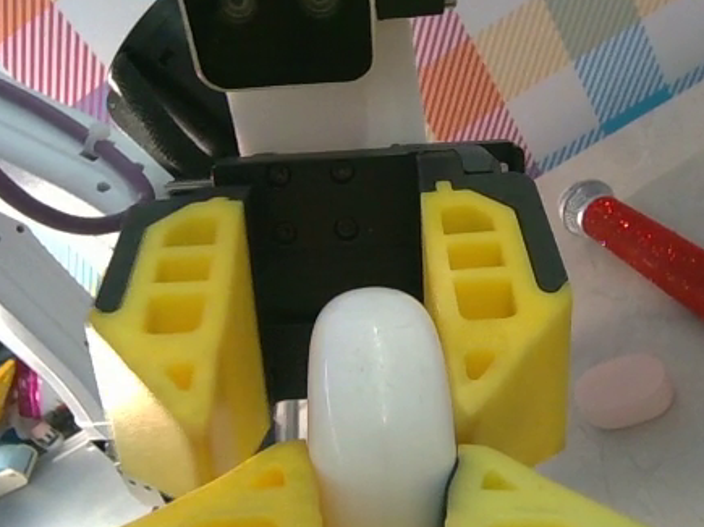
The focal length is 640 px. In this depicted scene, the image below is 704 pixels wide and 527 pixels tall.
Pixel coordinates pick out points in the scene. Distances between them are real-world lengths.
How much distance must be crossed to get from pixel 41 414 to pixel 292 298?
2.734 feet

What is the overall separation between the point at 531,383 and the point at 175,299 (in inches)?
2.55

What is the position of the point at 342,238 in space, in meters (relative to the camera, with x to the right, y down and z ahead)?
(-0.002, -0.006, 0.162)

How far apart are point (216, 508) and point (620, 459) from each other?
1.227 ft

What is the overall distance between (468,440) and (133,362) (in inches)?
2.16

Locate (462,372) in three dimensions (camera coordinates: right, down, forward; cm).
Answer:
(1.7, 1.7, 9.9)

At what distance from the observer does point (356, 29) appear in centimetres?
14.0

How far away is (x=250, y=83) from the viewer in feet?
0.486

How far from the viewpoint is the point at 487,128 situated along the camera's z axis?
2.419ft

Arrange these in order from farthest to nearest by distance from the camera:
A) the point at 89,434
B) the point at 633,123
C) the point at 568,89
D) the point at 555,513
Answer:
the point at 568,89 > the point at 633,123 > the point at 89,434 > the point at 555,513

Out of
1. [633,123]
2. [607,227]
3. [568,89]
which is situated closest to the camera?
[607,227]

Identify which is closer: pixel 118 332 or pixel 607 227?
pixel 118 332

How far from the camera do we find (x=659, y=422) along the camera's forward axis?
15.40 inches

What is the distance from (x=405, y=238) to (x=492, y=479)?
3.40 inches

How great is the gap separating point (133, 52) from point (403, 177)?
0.116 metres

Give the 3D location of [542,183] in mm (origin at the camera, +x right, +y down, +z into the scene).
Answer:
(210, -88, 691)

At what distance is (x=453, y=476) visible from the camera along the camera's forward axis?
80mm

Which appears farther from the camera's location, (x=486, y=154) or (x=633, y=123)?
(x=633, y=123)

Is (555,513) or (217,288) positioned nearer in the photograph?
(555,513)

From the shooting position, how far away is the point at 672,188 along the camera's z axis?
55.5 centimetres

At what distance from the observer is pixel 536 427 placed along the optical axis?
0.107 meters

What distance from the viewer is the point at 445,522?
7.0 centimetres

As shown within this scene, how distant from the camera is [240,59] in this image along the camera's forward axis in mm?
144
